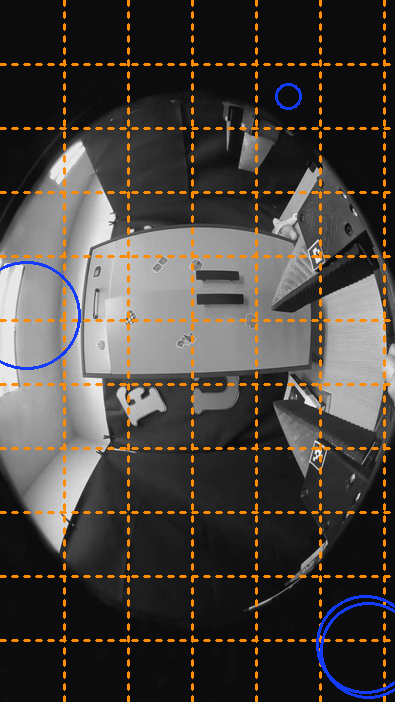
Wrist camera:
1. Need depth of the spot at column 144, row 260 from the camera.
479 millimetres
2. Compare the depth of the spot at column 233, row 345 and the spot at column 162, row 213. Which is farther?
the spot at column 162, row 213
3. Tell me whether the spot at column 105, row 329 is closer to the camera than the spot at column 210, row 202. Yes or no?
yes
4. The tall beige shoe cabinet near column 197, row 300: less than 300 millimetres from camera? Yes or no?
no
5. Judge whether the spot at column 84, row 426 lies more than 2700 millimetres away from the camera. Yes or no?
no
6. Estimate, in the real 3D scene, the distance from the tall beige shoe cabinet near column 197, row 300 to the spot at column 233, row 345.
168 millimetres
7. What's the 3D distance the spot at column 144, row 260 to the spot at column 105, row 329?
265 millimetres
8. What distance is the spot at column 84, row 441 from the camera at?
1282 millimetres
